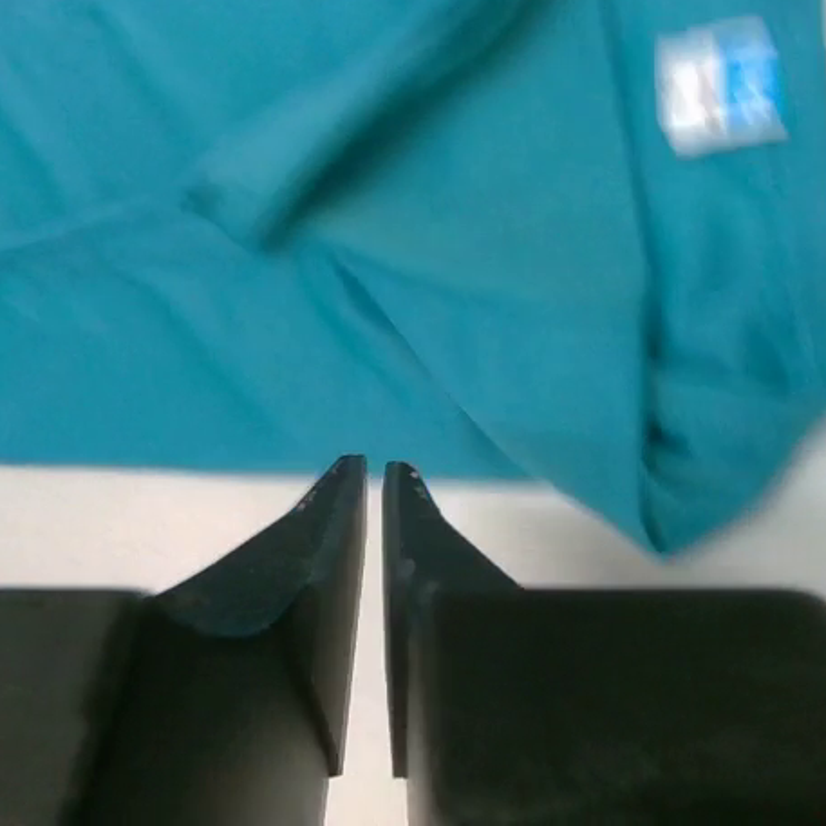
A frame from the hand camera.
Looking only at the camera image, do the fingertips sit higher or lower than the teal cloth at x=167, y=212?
lower
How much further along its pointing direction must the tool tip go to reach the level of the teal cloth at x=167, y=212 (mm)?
154
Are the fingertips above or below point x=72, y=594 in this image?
above
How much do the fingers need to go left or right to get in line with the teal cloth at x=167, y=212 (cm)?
8.8 to the left
